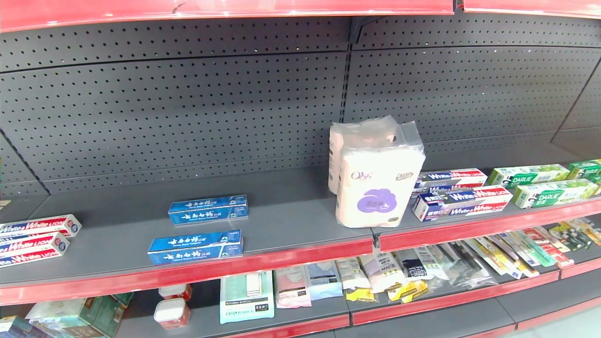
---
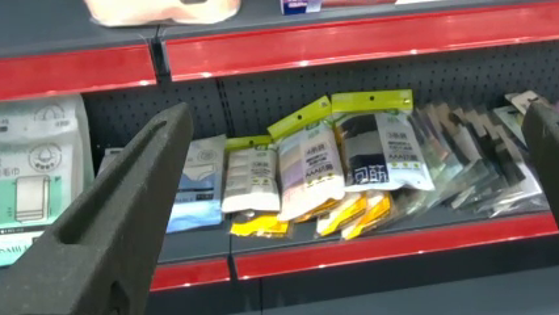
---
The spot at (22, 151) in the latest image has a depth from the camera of 0.764 metres.
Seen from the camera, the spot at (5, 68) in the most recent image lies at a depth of 0.432 metres.
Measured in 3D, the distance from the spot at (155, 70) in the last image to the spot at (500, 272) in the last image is 0.914 metres.
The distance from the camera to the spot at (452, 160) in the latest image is 0.723 metres.
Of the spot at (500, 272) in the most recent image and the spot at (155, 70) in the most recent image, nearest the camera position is the spot at (155, 70) in the most recent image.
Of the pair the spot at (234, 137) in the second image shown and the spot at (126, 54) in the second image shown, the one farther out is the spot at (234, 137) in the second image shown.
